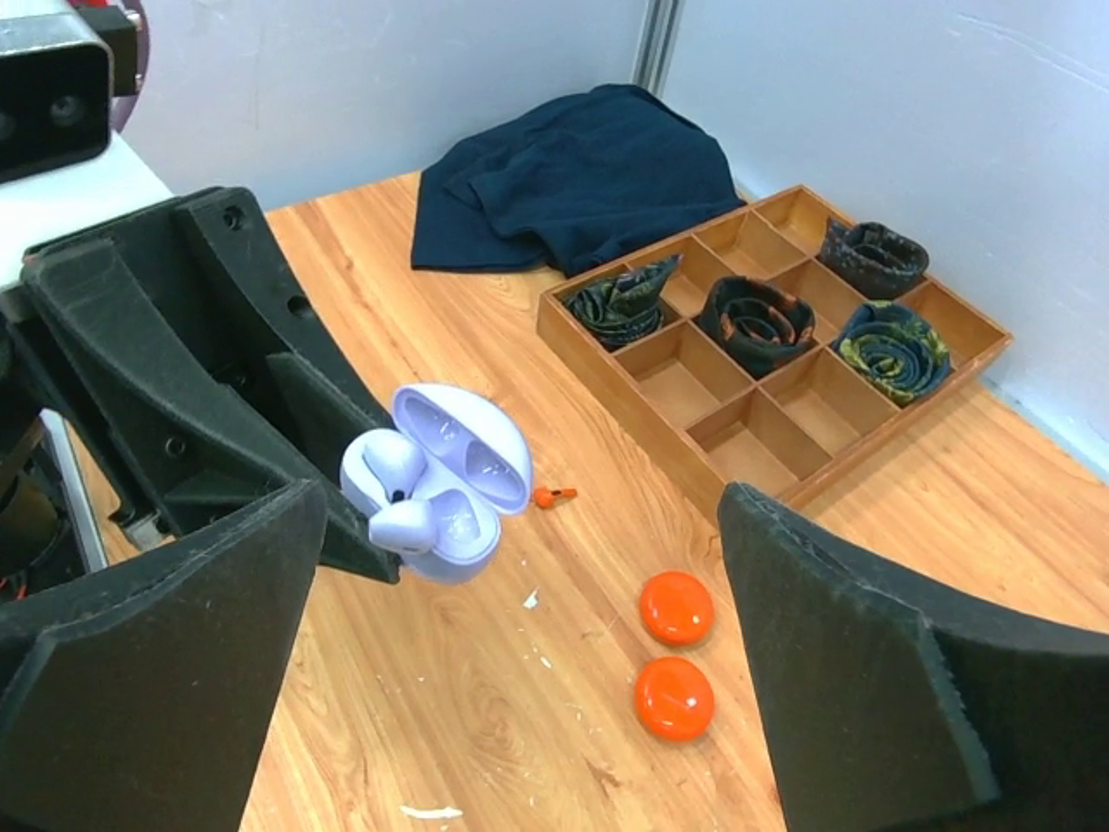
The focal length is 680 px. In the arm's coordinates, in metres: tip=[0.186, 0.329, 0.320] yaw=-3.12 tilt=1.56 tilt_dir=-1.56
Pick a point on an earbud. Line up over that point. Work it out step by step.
Earbud: at (394, 458)
Going straight down, the gripper lands at: (477, 784)
Gap right in the picture: about -0.032 m
Gap up in the picture: about 0.024 m
Picture right, in the arm's axes = (cos(yaw), sin(yaw)) = (cos(-3.12), sin(-3.12)) = (-1.000, -0.022)
Picture up, in the arm's axes = (-sin(yaw), cos(yaw)) = (0.022, -1.000)
Move = gap right * picture right + gap up * picture up = -0.032 * (-1.000, -0.022) + 0.024 * (0.022, -1.000) = (0.033, -0.023) m
Goal = tip + move = (0.186, 0.329) + (0.033, -0.023) = (0.219, 0.306) m
Length of the move = sqrt(0.033^2 + (-0.023)^2) = 0.040 m
Lined up before the move (within 0.02 m)? 0.040 >= 0.02, so no
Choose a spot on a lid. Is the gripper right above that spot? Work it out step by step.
Lid: at (460, 425)
Going straight down, the gripper lands at: (477, 784)
Gap right in the picture: about -0.015 m
Gap up in the picture: about 0.030 m
Picture right, in the arm's axes = (cos(yaw), sin(yaw)) = (cos(-3.12), sin(-3.12)) = (-1.000, -0.022)
Picture up, in the arm's axes = (-sin(yaw), cos(yaw)) = (0.022, -1.000)
Move = gap right * picture right + gap up * picture up = -0.015 * (-1.000, -0.022) + 0.030 * (0.022, -1.000) = (0.016, -0.030) m
Goal = tip + move = (0.186, 0.329) + (0.016, -0.030) = (0.202, 0.299) m
Length of the move = sqrt(0.016^2 + (-0.030)^2) = 0.034 m
Lined up (within 0.02 m)? 0.034 >= 0.02, so no
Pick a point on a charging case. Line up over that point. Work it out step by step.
Charging case: at (475, 481)
Going straight down, the gripper lands at: (477, 784)
Gap right in the picture: about -0.011 m
Gap up in the picture: about 0.022 m
Picture right, in the arm's axes = (cos(yaw), sin(yaw)) = (cos(-3.12), sin(-3.12)) = (-1.000, -0.022)
Picture up, in the arm's axes = (-sin(yaw), cos(yaw)) = (0.022, -1.000)
Move = gap right * picture right + gap up * picture up = -0.011 * (-1.000, -0.022) + 0.022 * (0.022, -1.000) = (0.011, -0.022) m
Goal = tip + move = (0.186, 0.329) + (0.011, -0.022) = (0.197, 0.307) m
Length of the move = sqrt(0.011^2 + (-0.022)^2) = 0.025 m
Lined up before the move (within 0.02 m)? 0.025 >= 0.02, so no
